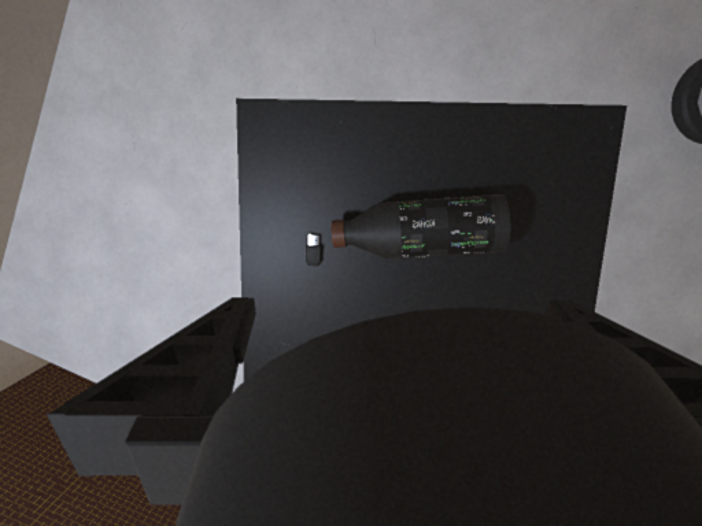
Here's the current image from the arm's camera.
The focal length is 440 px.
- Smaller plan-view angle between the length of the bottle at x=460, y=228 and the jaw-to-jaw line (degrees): 5
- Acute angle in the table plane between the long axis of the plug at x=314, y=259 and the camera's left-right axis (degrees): 88
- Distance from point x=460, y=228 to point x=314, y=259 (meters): 0.170
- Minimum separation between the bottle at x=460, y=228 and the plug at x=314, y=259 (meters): 0.022
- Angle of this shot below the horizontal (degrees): 77
